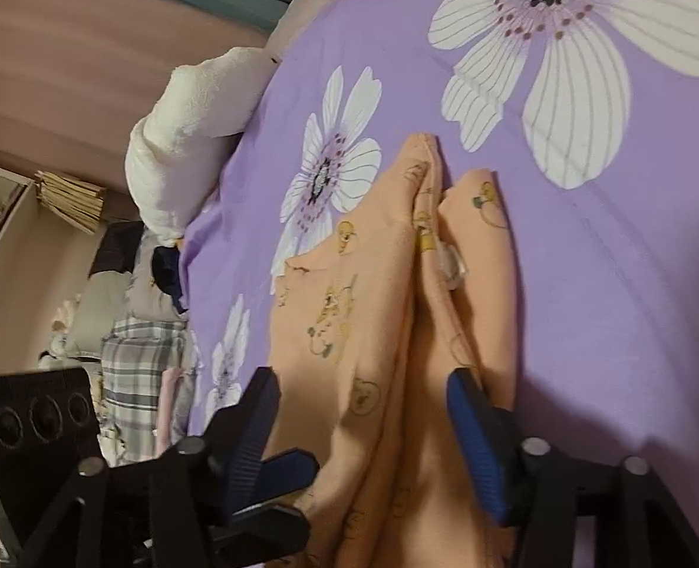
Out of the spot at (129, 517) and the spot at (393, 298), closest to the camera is the spot at (129, 517).
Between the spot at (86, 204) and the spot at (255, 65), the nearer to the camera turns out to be the spot at (255, 65).
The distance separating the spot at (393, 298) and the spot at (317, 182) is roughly 260 mm.
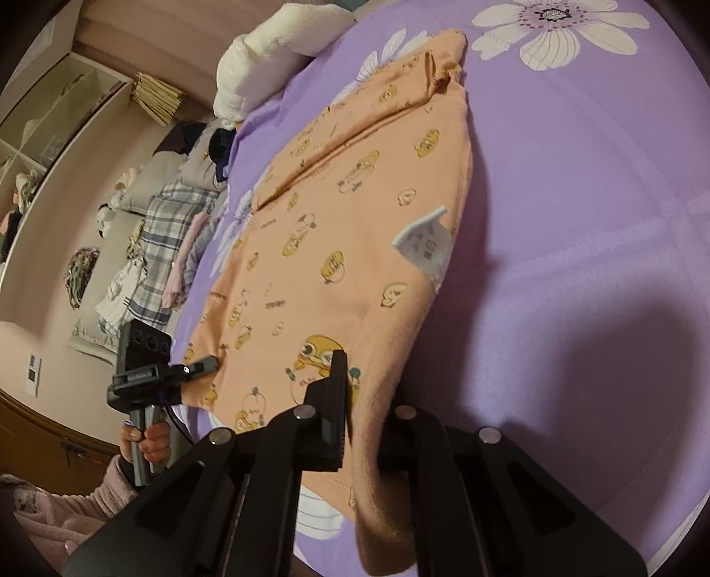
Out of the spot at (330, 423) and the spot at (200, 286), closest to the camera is the spot at (330, 423).
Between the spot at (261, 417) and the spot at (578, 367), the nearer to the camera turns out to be the spot at (578, 367).
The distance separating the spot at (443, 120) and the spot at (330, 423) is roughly 187 mm.
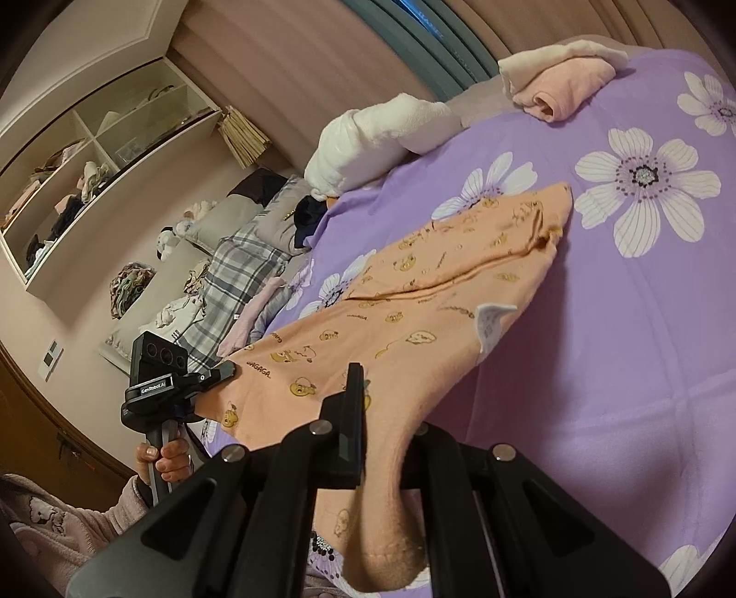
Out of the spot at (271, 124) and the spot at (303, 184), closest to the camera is the spot at (303, 184).
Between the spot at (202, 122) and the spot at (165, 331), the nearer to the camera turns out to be the spot at (165, 331).
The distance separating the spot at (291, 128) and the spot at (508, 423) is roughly 1857 mm.
